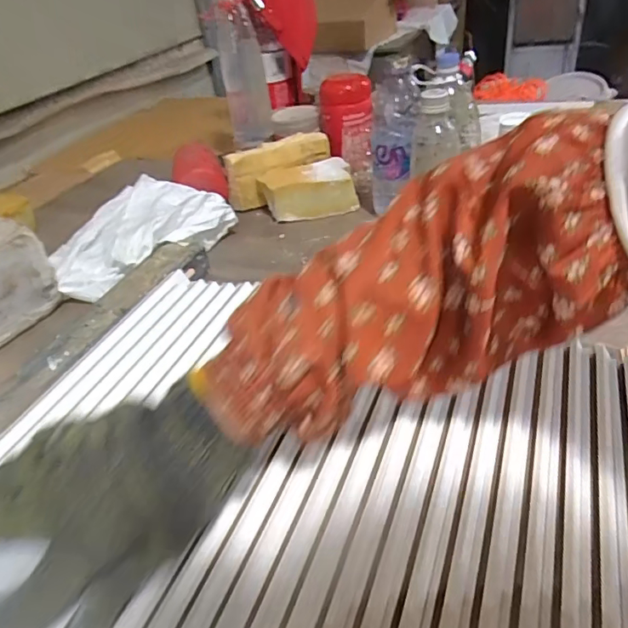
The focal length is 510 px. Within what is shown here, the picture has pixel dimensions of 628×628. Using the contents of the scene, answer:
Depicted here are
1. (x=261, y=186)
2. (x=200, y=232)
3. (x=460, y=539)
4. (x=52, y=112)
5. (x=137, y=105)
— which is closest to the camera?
(x=460, y=539)

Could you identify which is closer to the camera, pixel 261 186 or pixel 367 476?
pixel 367 476

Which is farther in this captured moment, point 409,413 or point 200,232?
point 200,232

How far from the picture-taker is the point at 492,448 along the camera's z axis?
1.109ft

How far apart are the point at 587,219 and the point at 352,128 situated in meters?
0.610

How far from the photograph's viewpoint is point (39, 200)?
2.898 ft

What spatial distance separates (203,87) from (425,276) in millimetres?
1360

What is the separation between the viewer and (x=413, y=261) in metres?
0.272

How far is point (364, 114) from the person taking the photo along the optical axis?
0.790m

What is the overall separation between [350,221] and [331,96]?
222mm

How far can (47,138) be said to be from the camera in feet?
3.232

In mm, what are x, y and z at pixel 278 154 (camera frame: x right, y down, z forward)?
(-50, -224, 709)

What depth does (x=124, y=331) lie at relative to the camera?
47.8 cm

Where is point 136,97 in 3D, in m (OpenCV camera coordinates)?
(-0.416, -0.508, 1.186)

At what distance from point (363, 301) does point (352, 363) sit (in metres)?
0.034

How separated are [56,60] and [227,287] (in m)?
0.924

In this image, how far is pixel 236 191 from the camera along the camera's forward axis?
716mm

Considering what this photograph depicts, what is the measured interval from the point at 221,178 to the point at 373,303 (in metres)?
0.503

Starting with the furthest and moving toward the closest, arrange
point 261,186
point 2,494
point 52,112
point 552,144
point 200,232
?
1. point 52,112
2. point 261,186
3. point 200,232
4. point 2,494
5. point 552,144

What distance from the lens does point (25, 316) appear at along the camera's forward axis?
548mm

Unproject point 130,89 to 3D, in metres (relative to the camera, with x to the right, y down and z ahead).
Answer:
(-0.424, -0.519, 1.170)

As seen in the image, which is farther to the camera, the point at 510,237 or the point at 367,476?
the point at 367,476

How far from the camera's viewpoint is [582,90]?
2.256m
